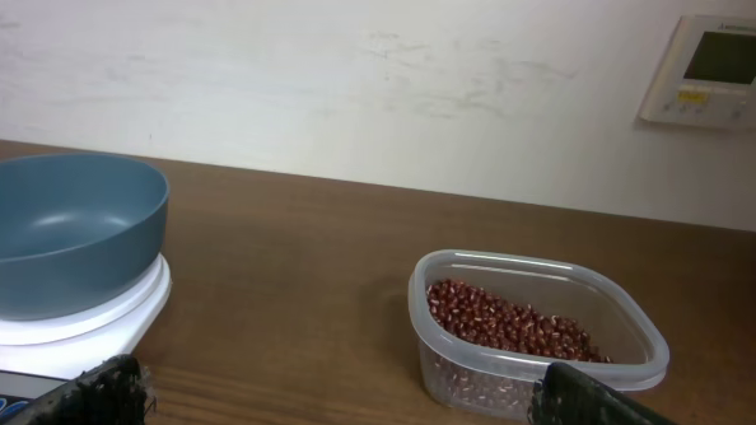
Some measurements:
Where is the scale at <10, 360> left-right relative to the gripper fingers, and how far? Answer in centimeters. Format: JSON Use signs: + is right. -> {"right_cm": -21.9}
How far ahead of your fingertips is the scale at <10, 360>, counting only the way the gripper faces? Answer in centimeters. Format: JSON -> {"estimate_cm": 13.4}
